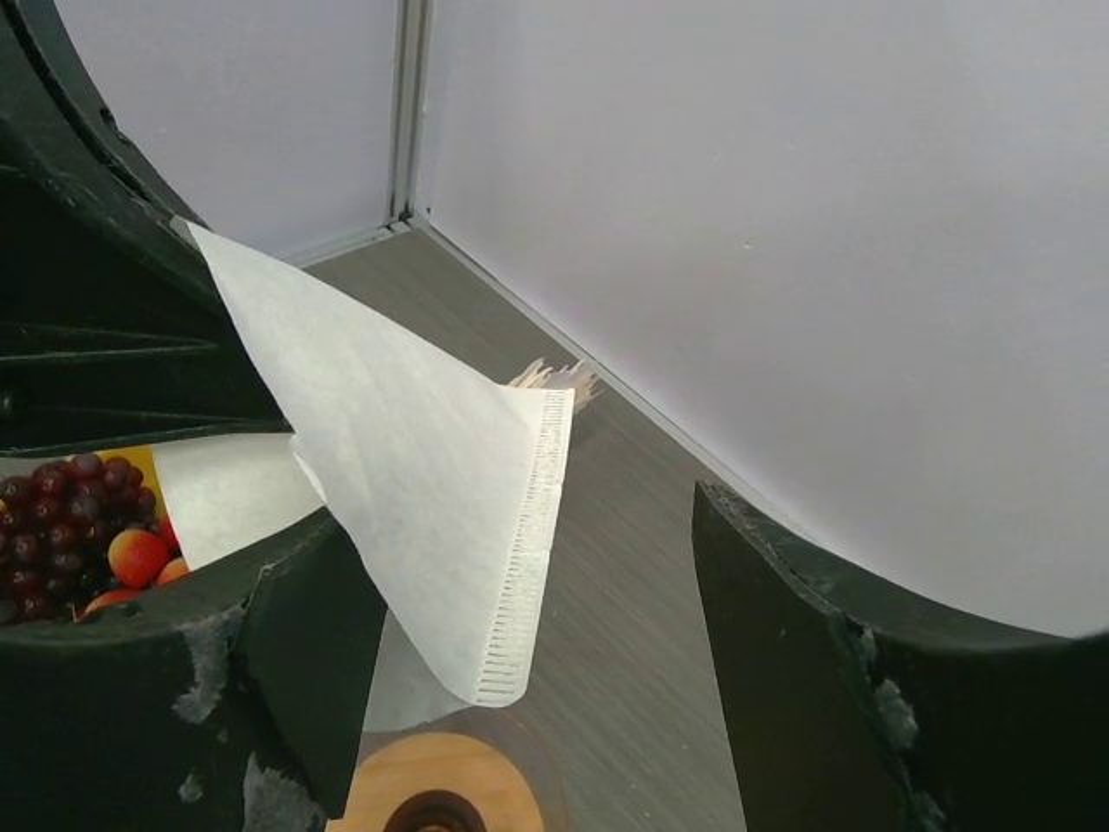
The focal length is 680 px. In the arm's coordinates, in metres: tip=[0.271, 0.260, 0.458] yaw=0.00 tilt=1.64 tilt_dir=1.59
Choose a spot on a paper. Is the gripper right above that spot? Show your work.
Paper: at (437, 463)
Going straight down, the gripper lands at: (542, 501)
Offset right in the picture ≈ -0.024 m
Offset up in the picture ≈ 0.002 m
Picture right, in the arm's axes = (cos(yaw), sin(yaw)) = (cos(0.00), sin(0.00)) = (1.000, 0.000)
Picture up, in the arm's axes = (-sin(yaw), cos(yaw)) = (0.000, 1.000)
Move = offset right * picture right + offset up * picture up = -0.024 * (1.000, 0.000) + 0.002 * (0.000, 1.000) = (-0.024, 0.002) m
New position = tip + move = (0.271, 0.260) + (-0.024, 0.002) = (0.247, 0.262) m
Distance to move = sqrt((-0.024)^2 + 0.002^2) = 0.024 m
Lined up (within 0.02 m)? 0.024 >= 0.02, so no
